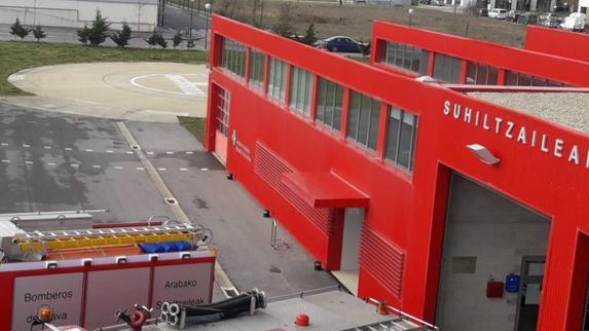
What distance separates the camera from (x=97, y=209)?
2509 cm

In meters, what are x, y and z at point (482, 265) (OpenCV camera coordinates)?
(3.40, 1.82, 17.30)

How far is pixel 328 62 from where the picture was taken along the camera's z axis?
2299cm

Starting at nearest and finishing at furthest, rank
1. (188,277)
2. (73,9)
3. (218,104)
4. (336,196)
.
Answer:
(188,277) < (336,196) < (218,104) < (73,9)

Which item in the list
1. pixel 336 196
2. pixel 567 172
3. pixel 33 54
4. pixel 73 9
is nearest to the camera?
pixel 567 172

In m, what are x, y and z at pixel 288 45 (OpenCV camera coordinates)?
(-0.19, -3.38, 26.13)

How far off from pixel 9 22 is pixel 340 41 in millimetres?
26799

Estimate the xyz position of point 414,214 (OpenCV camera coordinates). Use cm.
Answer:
(220, 90, 1738)

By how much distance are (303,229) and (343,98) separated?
11.6 ft

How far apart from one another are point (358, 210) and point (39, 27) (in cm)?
4678

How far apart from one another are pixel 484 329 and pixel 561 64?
9.97 meters

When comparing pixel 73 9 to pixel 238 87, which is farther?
pixel 73 9

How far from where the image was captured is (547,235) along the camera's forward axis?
17.9m

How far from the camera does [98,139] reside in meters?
34.5

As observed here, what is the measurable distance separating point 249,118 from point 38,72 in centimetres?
2432

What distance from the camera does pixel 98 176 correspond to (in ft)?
95.2

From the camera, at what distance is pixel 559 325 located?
12949 mm

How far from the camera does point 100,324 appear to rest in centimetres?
1451

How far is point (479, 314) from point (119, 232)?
688 centimetres

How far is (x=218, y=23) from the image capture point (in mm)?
33072

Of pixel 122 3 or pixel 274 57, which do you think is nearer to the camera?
pixel 274 57

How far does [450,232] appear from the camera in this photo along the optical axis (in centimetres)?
1693

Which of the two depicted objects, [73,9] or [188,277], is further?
[73,9]
